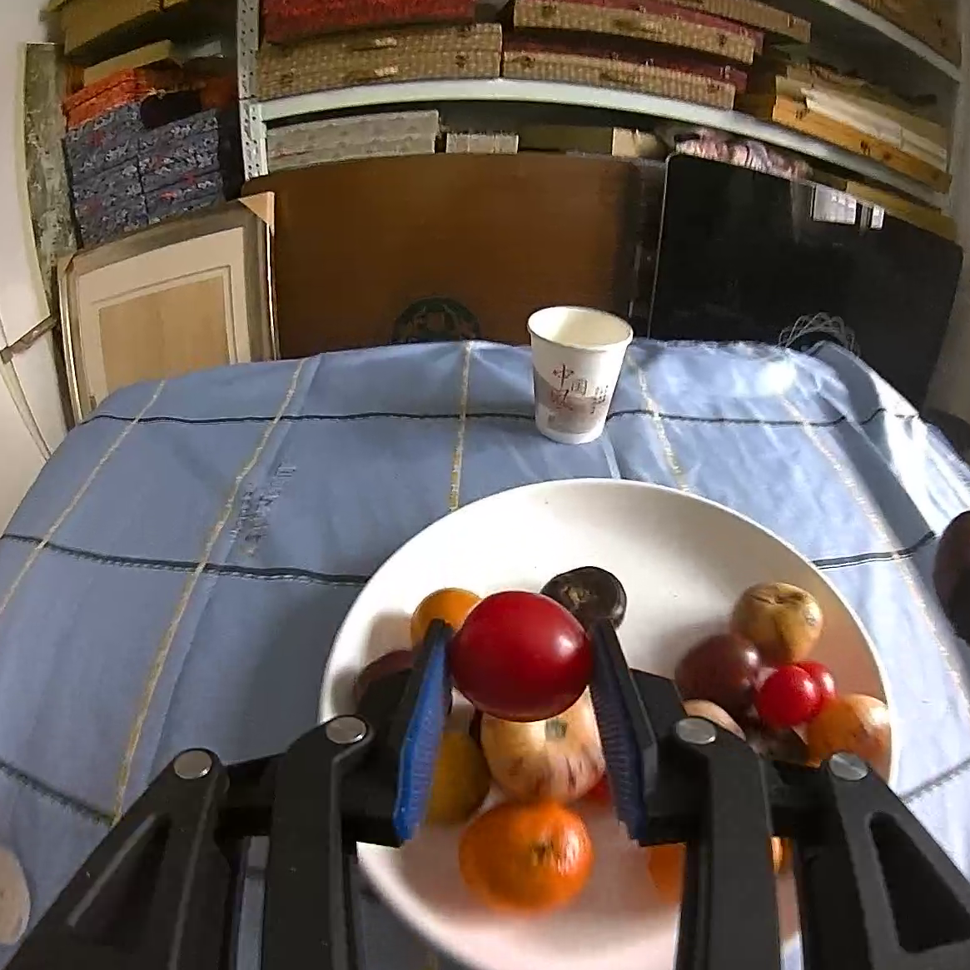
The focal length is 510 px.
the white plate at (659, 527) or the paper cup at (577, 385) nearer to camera white plate
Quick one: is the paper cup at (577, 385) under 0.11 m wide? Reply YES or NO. YES
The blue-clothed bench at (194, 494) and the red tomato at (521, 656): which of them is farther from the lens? blue-clothed bench
